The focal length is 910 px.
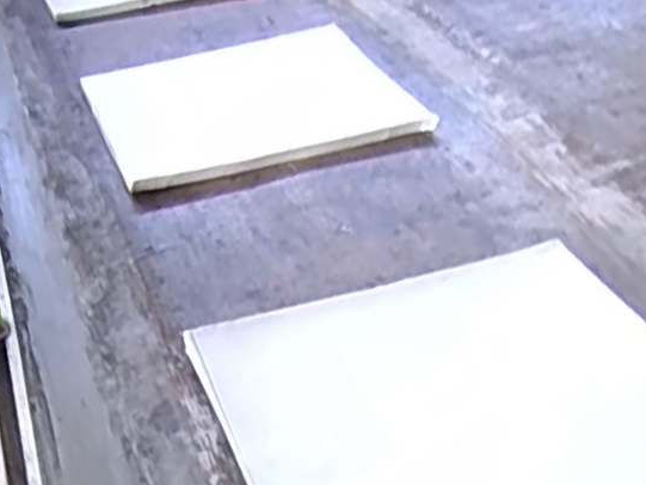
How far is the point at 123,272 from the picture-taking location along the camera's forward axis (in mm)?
661

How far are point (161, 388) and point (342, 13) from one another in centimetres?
57.0

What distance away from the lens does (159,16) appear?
101.8 centimetres

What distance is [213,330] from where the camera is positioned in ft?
1.948

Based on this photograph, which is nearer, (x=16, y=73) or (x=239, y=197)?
(x=239, y=197)

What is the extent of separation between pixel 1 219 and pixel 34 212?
0.088ft

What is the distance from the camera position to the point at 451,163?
0.780 metres

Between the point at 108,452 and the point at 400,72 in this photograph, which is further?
the point at 400,72

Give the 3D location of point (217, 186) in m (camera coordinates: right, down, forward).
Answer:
(-0.088, -0.046, 0.751)

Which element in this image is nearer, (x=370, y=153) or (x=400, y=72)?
(x=370, y=153)

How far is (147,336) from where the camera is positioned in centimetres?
61.1

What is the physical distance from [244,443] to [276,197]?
258 millimetres

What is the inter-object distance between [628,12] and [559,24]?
7.9cm

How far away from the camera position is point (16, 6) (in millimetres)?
1037

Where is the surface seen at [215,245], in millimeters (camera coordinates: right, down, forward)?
(-82, 2, 689)

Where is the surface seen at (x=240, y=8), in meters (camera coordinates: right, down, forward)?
(-0.094, -0.266, 1.018)

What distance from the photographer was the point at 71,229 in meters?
0.699

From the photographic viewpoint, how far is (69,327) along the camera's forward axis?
2.018 ft

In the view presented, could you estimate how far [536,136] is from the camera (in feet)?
2.661

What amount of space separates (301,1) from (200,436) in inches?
24.81

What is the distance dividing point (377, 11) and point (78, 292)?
20.84 inches

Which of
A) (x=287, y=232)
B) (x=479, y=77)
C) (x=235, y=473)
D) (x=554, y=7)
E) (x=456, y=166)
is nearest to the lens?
(x=235, y=473)

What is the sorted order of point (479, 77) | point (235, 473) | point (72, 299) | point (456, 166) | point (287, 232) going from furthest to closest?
point (479, 77) > point (456, 166) > point (287, 232) > point (72, 299) > point (235, 473)
